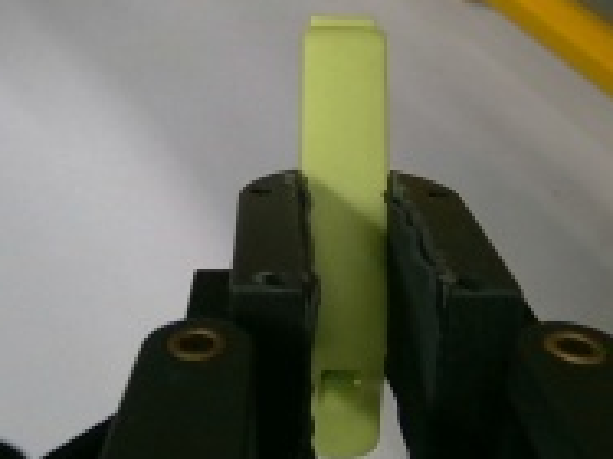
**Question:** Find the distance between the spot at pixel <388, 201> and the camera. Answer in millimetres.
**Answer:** 88 mm.

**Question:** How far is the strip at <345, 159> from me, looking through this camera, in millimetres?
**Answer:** 89 mm.

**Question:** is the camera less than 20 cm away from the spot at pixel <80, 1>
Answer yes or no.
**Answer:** No.

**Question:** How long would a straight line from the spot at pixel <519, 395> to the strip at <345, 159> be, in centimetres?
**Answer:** 3.6 cm.

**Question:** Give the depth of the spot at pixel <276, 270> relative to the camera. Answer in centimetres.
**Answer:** 7.3 cm.

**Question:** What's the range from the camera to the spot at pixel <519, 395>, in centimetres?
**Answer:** 6.6 cm.

